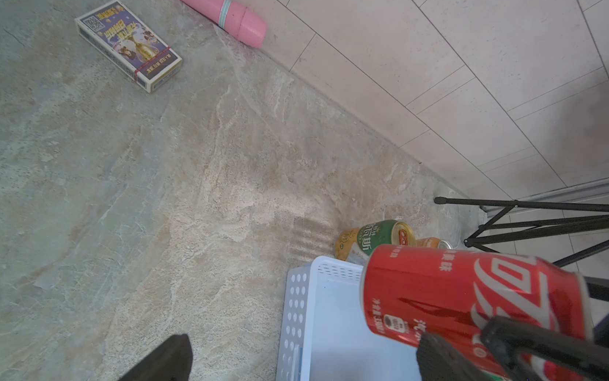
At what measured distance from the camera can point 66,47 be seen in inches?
10.66

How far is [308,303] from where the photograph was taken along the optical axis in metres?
0.258

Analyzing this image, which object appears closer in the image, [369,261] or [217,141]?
[369,261]

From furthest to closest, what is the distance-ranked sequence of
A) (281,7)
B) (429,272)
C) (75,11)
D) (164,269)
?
1. (281,7)
2. (75,11)
3. (164,269)
4. (429,272)

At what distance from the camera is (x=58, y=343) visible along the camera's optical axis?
0.204m

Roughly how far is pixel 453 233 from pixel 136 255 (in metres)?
0.676

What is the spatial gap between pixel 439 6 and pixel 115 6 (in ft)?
1.369

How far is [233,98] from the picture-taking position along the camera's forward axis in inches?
14.51

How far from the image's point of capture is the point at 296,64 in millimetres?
463

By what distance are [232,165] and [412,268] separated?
0.258 meters

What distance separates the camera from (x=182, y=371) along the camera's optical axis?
3.30 inches

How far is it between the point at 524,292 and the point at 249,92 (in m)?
0.381

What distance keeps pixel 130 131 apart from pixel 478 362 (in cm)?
36.1

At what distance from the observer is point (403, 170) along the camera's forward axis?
1.883ft

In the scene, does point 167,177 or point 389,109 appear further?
point 389,109

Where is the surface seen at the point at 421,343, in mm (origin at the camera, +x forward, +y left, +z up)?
(88, -43, -53)

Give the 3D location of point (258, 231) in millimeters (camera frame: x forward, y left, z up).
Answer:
(332, 63, -53)

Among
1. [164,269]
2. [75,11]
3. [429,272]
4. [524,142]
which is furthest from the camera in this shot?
[524,142]

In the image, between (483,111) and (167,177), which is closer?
(167,177)

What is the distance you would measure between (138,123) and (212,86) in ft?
0.366

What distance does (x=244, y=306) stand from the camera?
0.295m

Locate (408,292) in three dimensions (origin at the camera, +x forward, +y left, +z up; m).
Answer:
(0.157, -0.068, -0.063)

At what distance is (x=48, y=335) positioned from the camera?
202 millimetres
